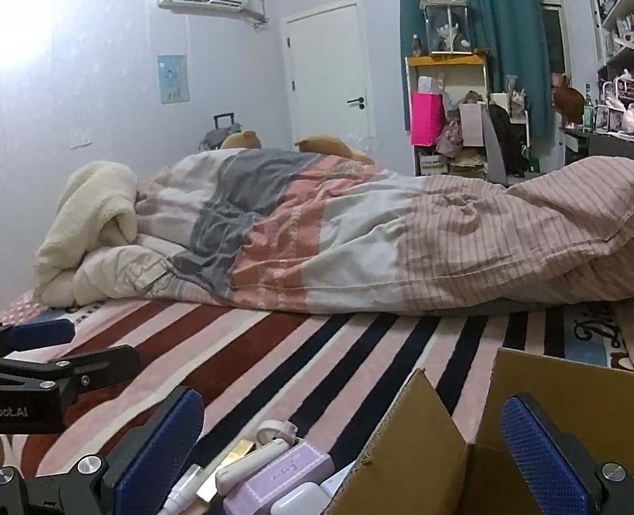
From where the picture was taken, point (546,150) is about 88.6in away.
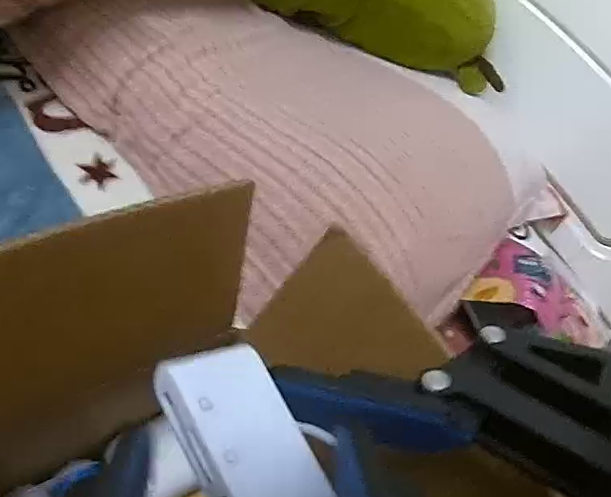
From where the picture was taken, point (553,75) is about 21.4in away.
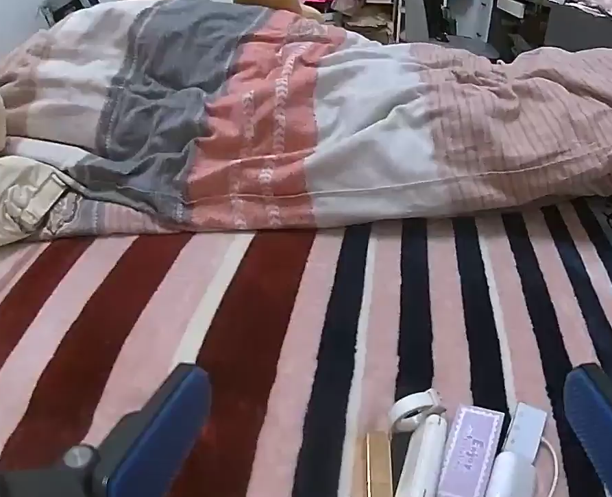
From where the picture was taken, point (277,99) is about 19.6in away.
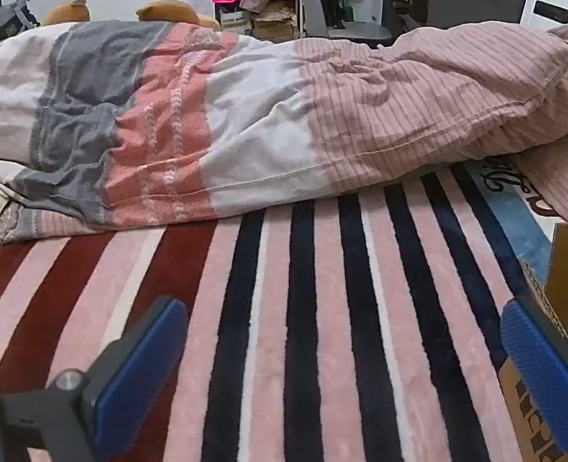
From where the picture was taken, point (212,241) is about 19.7in away.
